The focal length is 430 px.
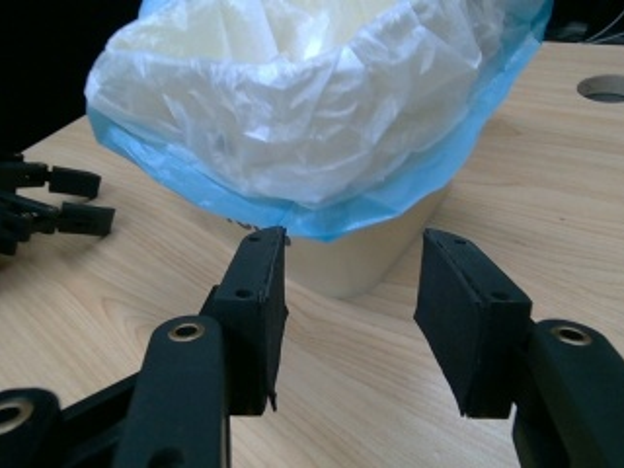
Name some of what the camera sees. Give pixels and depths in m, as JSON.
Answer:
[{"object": "bag", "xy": [314, 117], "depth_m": 0.150}, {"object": "pale bin wall", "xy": [363, 264], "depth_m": 0.236}]

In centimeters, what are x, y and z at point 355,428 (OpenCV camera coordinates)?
(2.1, 9.2, 20.0)

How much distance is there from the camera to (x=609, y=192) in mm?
271

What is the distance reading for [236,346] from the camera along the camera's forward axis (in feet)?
0.25

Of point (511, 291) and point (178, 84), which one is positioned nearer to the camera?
point (511, 291)

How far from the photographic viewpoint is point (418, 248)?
271 millimetres

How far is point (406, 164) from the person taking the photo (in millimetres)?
195

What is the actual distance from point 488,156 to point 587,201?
0.08 m

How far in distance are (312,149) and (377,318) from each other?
121 mm

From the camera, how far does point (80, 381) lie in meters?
0.25

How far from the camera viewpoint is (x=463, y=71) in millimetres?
186

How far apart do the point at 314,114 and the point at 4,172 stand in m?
0.31

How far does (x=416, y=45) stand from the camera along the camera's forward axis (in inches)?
6.39

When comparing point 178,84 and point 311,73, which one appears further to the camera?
point 178,84

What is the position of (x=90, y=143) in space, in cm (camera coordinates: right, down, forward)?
(-25.6, -10.5, 49.2)

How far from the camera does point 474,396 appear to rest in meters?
0.08

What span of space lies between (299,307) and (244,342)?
18.4cm

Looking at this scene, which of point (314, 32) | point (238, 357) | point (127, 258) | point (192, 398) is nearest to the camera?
point (192, 398)
